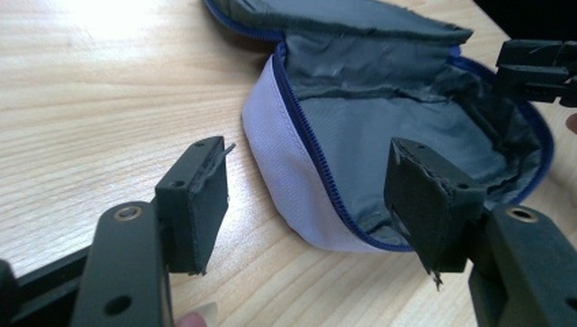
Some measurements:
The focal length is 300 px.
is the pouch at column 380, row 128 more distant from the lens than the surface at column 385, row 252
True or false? true
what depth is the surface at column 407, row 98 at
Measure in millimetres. 239 mm
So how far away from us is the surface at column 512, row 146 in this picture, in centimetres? 24.0 cm
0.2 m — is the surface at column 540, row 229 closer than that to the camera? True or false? true
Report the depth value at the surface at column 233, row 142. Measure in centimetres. 16.3 cm
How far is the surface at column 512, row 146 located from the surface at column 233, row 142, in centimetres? 22.7 cm
